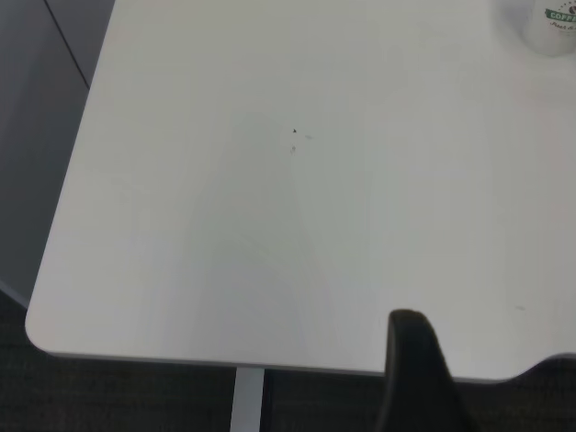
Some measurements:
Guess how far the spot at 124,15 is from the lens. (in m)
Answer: 0.640
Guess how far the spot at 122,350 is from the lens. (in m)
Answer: 0.472
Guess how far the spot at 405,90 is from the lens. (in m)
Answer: 0.579
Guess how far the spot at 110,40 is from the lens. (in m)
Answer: 0.624
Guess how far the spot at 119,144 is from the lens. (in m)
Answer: 0.563
